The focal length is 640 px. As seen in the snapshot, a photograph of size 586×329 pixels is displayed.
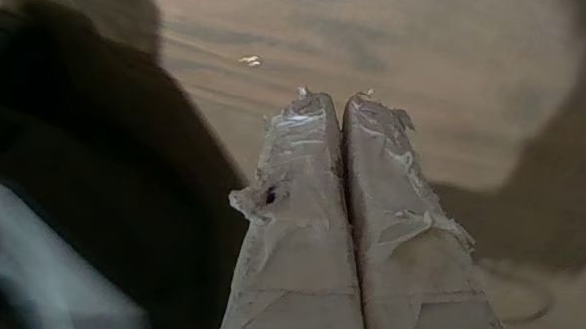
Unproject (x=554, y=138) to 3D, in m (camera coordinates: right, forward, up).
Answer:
(0.242, 0.592, 0.024)

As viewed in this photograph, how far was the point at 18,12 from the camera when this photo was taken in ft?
2.104

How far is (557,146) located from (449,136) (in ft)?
0.324

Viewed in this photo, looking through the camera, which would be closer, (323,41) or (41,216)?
(41,216)

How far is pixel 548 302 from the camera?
2.286 feet

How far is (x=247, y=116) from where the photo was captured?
649mm

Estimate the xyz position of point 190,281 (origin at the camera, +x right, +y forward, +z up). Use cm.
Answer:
(-9.8, 60.8, -11.1)

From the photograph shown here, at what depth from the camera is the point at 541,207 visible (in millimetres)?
634

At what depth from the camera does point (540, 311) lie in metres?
0.706

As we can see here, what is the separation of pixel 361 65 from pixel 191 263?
25.6cm

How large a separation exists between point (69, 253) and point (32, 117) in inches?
6.62

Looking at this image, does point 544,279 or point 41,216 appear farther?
point 544,279

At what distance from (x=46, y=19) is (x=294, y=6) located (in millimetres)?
258

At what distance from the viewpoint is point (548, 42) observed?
1.791ft

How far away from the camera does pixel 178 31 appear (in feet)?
2.016

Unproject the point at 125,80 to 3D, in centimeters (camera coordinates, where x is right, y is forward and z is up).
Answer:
(-17.4, 65.7, 8.7)

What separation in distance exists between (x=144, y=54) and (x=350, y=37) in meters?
0.208

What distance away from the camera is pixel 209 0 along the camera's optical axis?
59.1 centimetres

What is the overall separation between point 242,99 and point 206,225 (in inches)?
6.72

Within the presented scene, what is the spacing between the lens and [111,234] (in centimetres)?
50.3

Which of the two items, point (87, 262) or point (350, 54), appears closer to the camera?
point (87, 262)
